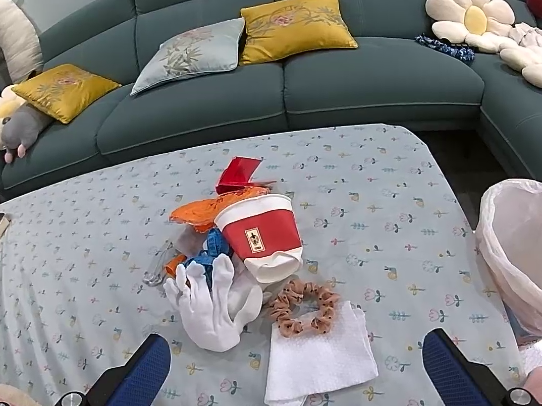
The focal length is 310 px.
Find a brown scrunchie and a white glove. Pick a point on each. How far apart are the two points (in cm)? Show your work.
Brown scrunchie: at (296, 291), depth ≈ 35.5 cm
White glove: at (210, 328), depth ≈ 31.1 cm
Gap across the image ≈ 9.8 cm
Depth gap = 35.5 − 31.1 = 4.4 cm
Total distance = √(gap across the image² + depth gap²) = √(9.8² + 4.4²) = 10.7 cm
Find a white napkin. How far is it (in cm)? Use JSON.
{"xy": [308, 364], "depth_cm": 30.2}
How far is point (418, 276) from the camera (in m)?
0.361
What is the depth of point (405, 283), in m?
0.357
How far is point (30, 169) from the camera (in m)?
0.958
